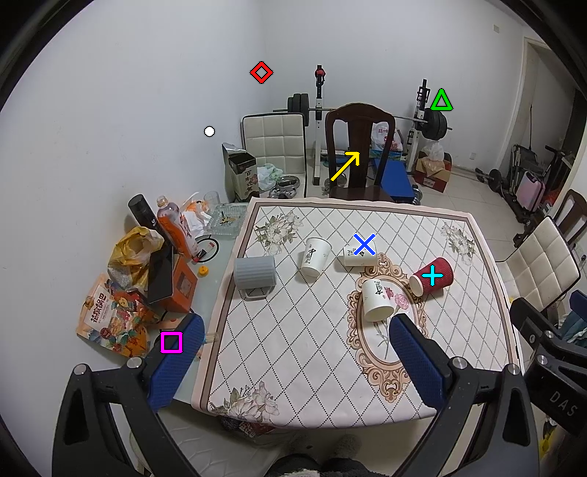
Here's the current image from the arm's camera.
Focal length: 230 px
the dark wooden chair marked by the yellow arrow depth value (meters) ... 1.252
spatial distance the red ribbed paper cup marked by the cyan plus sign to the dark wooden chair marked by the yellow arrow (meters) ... 0.985
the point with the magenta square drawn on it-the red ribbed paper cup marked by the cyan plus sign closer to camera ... point with the magenta square drawn on it
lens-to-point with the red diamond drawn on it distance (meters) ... 1.557
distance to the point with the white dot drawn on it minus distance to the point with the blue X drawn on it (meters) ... 0.335
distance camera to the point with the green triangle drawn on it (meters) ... 1.663
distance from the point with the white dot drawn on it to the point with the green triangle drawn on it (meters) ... 2.390
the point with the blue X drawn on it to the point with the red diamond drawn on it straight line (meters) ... 1.905
